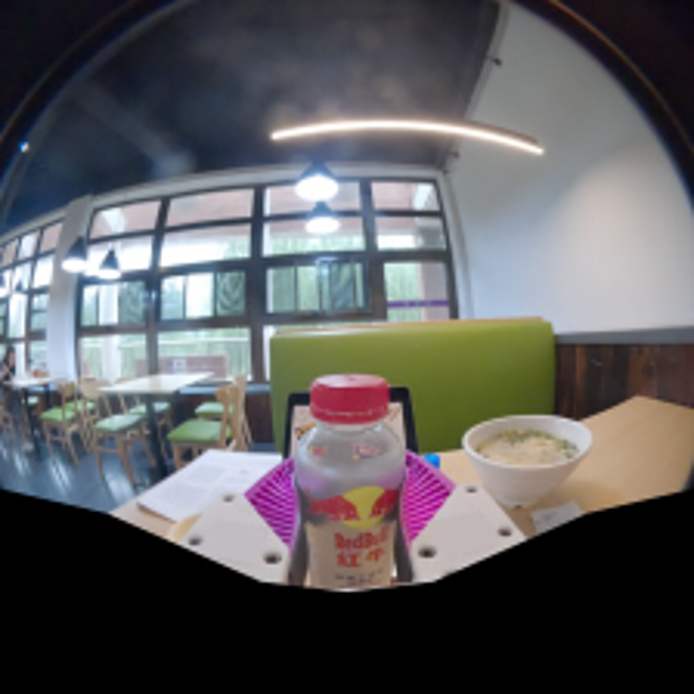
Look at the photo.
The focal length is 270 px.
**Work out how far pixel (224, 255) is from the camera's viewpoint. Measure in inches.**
110.2 in, roughly.

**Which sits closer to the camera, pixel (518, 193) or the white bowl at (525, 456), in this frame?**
The white bowl at (525, 456), it seems.

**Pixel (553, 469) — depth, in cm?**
Estimated at 19.0 cm.

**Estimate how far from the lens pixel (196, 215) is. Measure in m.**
Around 2.695 m.

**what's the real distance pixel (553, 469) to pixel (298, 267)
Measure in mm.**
Best guess: 2983 mm.

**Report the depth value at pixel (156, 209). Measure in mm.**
Close to 2512 mm.

